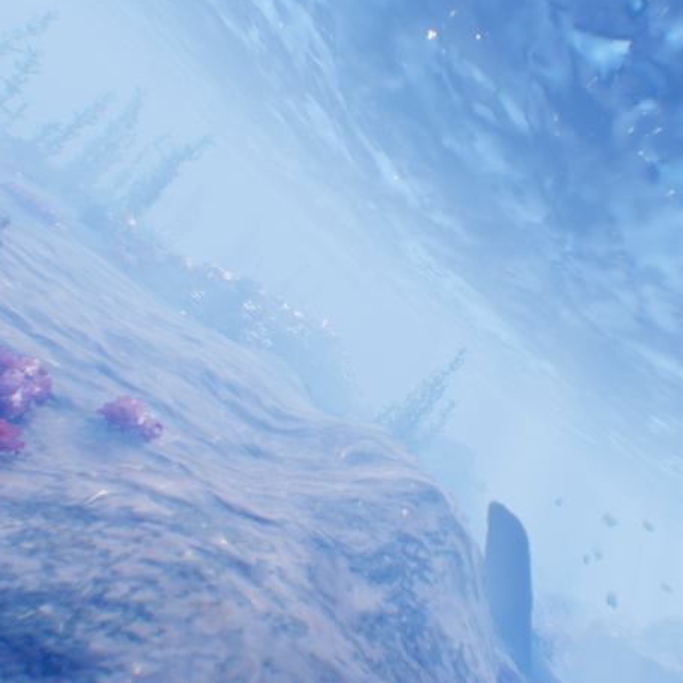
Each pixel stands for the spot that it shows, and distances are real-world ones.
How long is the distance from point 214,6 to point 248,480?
23834 mm

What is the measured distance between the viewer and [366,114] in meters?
20.6

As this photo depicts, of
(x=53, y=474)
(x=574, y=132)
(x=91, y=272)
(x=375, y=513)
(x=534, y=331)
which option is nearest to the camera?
(x=53, y=474)

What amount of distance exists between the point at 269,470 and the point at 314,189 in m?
33.6

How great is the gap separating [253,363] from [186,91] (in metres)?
37.2

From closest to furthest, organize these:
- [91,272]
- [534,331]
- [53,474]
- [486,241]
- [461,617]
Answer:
[53,474], [461,617], [91,272], [486,241], [534,331]

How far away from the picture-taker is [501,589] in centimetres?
1544

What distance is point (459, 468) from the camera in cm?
3695

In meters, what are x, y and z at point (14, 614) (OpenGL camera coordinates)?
(-2.79, -2.32, -4.50)

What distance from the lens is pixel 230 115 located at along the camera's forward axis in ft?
135

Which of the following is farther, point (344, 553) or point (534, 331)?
point (534, 331)

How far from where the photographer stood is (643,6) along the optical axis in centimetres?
801

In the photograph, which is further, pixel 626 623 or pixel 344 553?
pixel 626 623

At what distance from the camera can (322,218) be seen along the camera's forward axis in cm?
5052

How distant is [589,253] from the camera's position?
16639mm

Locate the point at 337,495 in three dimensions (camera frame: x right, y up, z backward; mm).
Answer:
(-57, -3197, -10412)

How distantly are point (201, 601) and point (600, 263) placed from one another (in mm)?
16705

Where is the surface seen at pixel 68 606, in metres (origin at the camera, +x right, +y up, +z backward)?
(-2.49, -2.40, -4.78)

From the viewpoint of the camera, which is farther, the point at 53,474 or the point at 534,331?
the point at 534,331

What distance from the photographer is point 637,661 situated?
23.7 meters

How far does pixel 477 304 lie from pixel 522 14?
24594 millimetres

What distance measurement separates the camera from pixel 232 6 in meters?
21.4

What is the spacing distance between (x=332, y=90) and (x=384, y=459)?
16.5 metres
